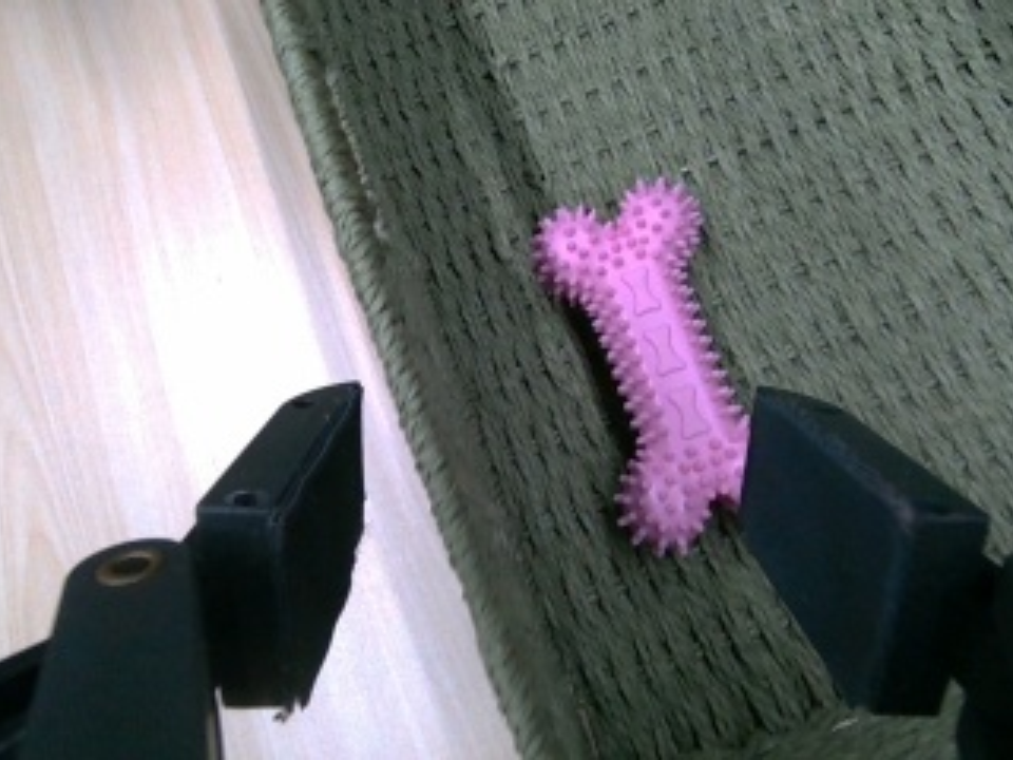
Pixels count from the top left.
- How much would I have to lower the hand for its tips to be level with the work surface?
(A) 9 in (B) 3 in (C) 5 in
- C
